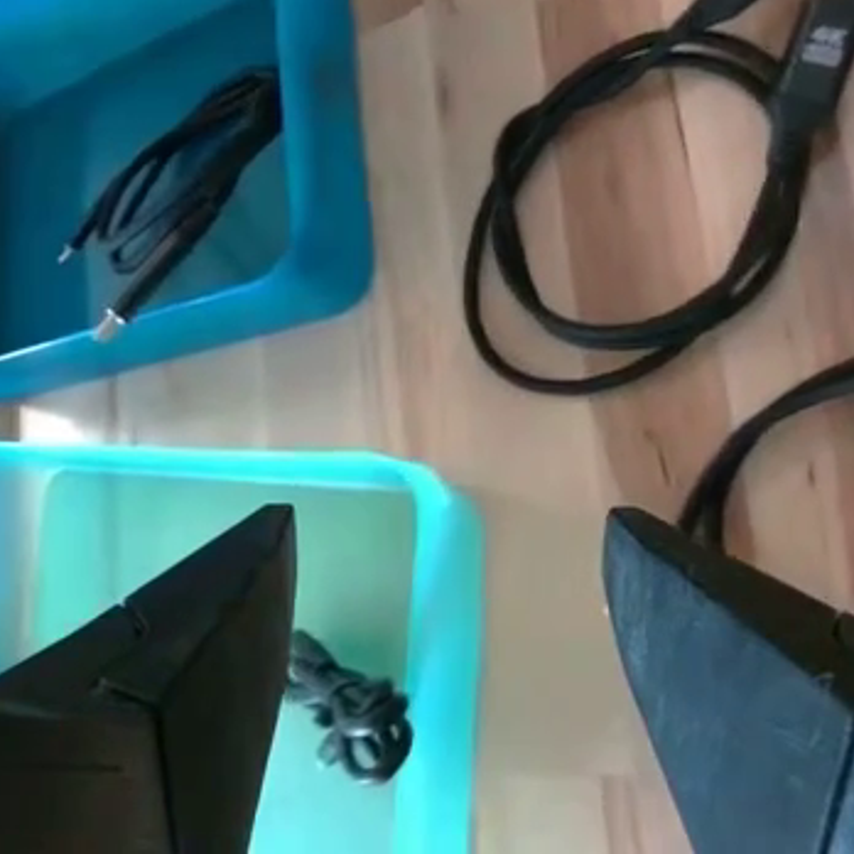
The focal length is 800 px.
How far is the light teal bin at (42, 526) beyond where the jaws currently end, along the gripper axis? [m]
0.26m

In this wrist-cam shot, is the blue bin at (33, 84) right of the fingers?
No

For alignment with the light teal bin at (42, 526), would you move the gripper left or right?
Left

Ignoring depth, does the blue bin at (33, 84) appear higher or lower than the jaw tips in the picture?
Higher

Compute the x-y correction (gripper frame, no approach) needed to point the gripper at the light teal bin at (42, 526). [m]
Left: 0.18m, down: 0.13m

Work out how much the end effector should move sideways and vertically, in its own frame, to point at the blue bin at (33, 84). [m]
Left: 0.20m, up: 0.08m

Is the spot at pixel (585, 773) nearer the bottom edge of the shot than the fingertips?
Yes

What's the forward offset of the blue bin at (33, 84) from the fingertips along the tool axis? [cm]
36cm

